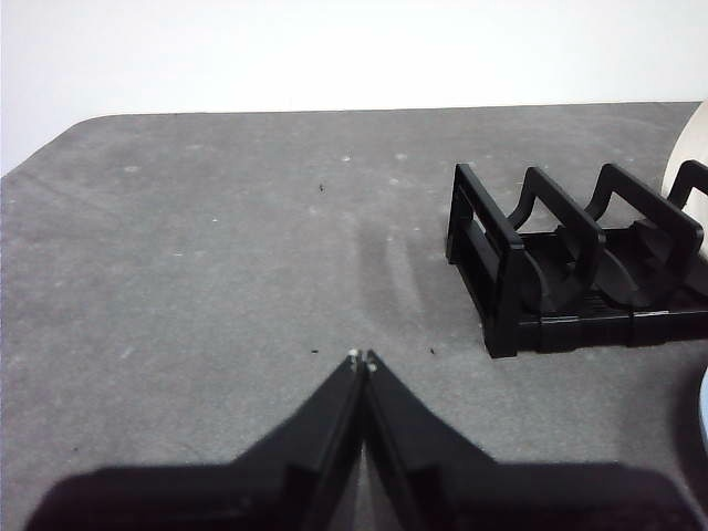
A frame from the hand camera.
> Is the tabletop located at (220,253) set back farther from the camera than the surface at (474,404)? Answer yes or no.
yes
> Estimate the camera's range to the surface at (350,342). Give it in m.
0.316 metres
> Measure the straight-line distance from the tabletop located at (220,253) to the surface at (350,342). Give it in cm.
15.0 centimetres
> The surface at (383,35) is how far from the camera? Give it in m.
0.703 metres
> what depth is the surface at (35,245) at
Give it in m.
0.419 metres
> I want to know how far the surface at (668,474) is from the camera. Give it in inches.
9.4 inches
